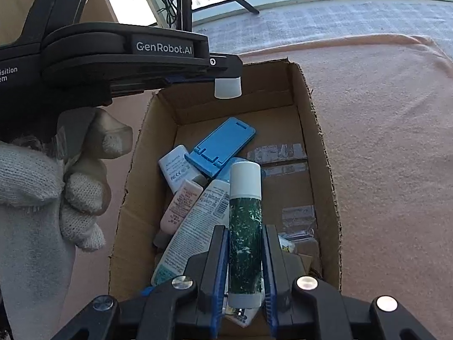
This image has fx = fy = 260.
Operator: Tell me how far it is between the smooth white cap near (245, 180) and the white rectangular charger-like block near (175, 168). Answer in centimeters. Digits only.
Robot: 15.2
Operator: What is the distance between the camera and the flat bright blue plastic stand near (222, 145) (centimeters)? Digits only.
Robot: 26.8
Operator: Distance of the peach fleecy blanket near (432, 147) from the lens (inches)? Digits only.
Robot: 9.0
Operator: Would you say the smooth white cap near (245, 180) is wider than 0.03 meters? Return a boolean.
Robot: False
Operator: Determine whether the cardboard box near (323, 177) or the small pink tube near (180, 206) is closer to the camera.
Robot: cardboard box
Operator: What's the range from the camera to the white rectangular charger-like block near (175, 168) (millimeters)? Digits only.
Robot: 259
